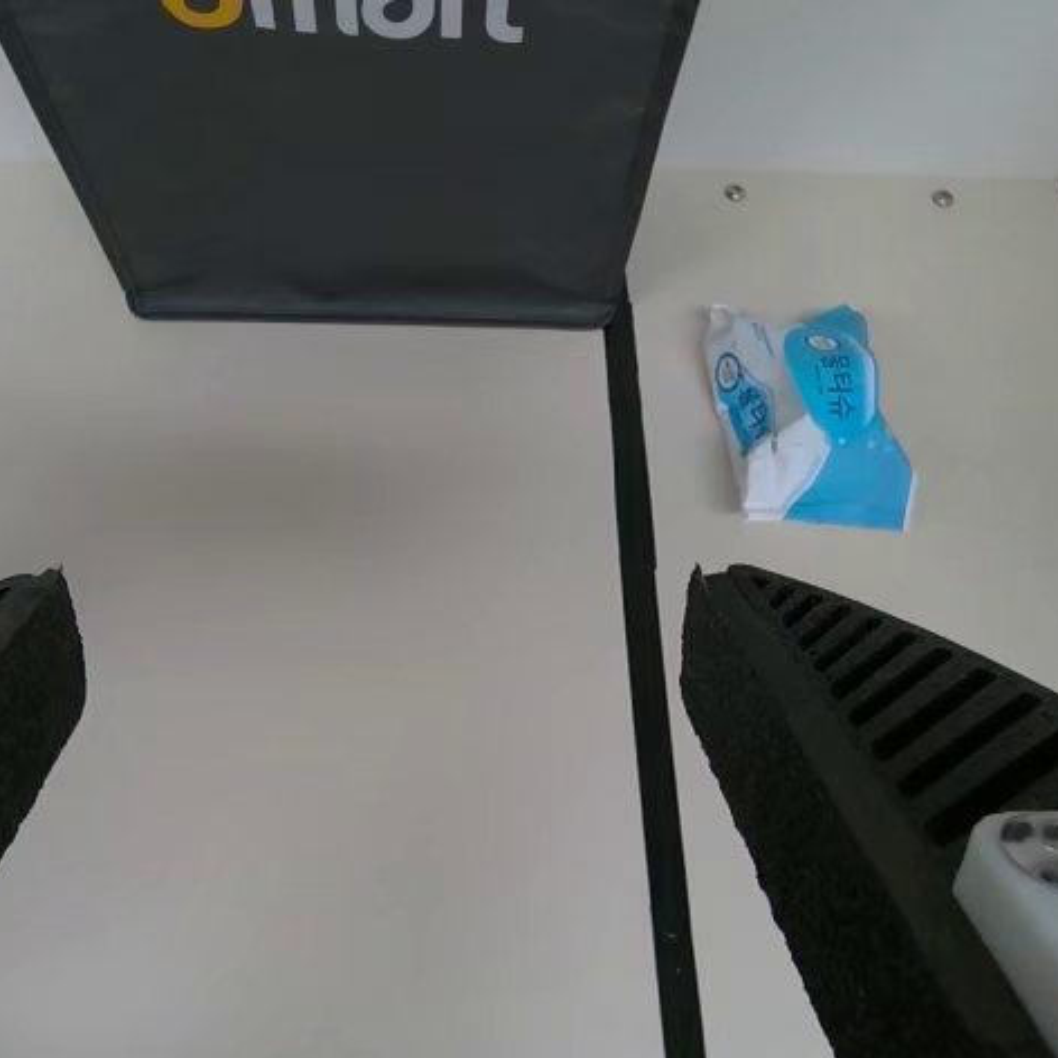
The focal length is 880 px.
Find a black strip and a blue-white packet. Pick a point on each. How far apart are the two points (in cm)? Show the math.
Black strip: at (626, 402), depth: about 51.8 cm
Blue-white packet: at (814, 453), depth: about 45.0 cm
Offset in the image plane: about 9.1 cm
Depth offset = 51.8 - 45.0 = 6.8 cm
Total distance = sqrt(offset in the image plane^2 + depth offset^2) = sqrt(9.1^2 + 6.8^2) = 11.4 cm
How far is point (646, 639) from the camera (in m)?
0.455
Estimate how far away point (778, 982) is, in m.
0.388
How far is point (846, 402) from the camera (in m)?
0.445
